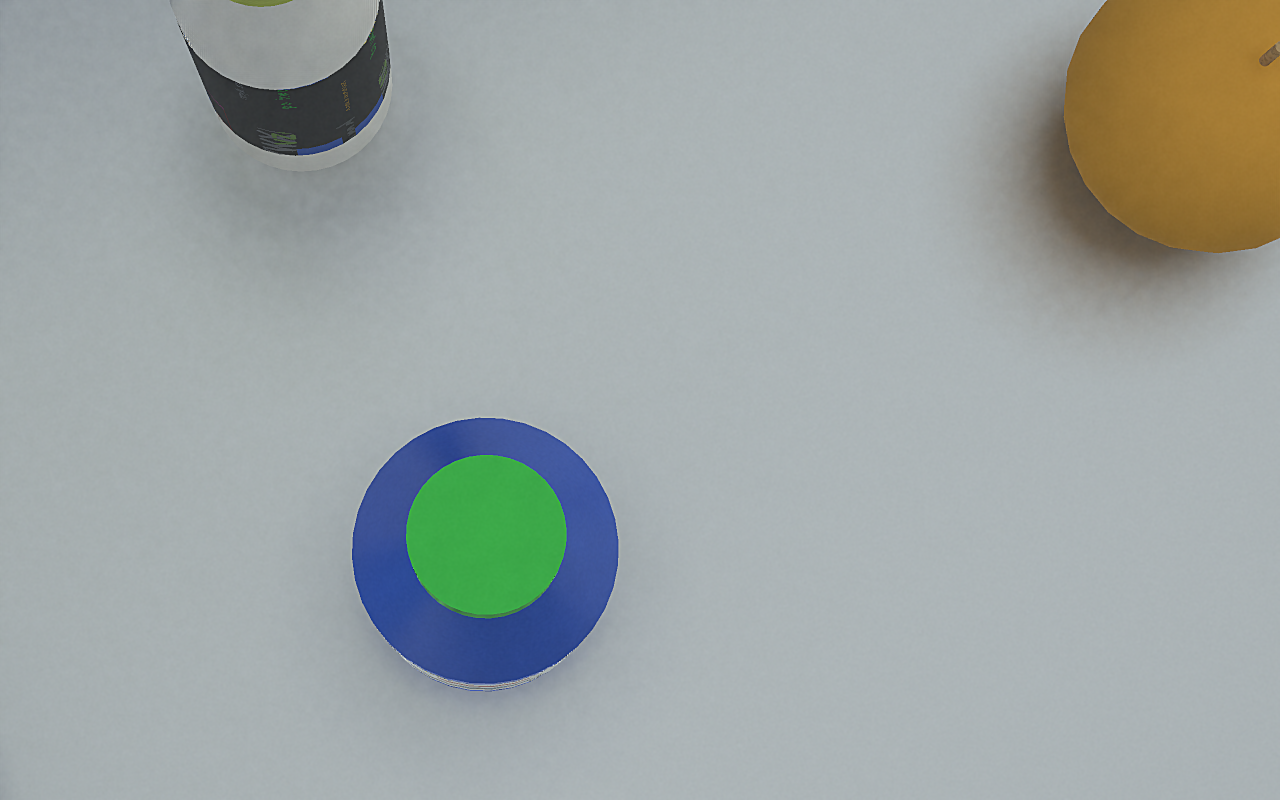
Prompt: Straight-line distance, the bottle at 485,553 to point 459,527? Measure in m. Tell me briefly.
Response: Around 0.007m, point to point.

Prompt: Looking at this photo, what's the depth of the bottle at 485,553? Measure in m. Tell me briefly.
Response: Estimated at 0.414m.

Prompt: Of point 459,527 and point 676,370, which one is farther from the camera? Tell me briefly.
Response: Point 676,370, I'd say.

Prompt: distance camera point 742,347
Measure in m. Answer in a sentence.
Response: Its depth is about 0.535m.

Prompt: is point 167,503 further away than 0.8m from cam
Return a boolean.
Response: False

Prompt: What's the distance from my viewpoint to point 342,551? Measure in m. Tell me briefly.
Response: Roughly 0.521m from the viewpoint.

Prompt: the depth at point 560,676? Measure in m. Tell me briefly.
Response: Approximately 0.520m.

